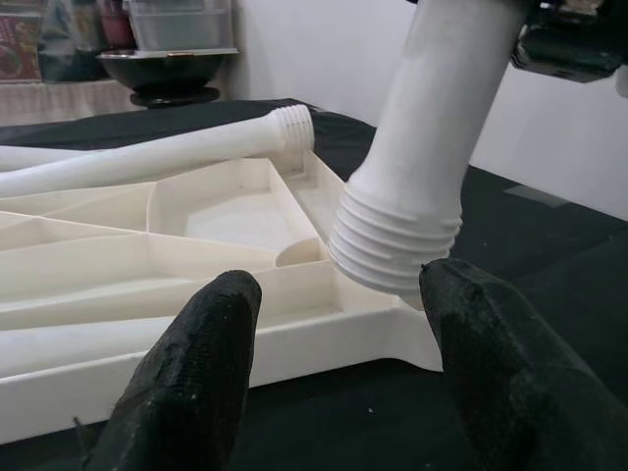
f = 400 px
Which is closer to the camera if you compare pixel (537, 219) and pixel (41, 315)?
pixel (41, 315)
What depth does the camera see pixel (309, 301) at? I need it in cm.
22.2 centimetres
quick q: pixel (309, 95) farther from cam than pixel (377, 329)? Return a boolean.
true
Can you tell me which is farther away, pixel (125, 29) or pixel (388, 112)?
pixel (125, 29)
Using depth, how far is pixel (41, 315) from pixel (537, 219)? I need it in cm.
38.0 centimetres
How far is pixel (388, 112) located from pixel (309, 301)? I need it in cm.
11.4 centimetres
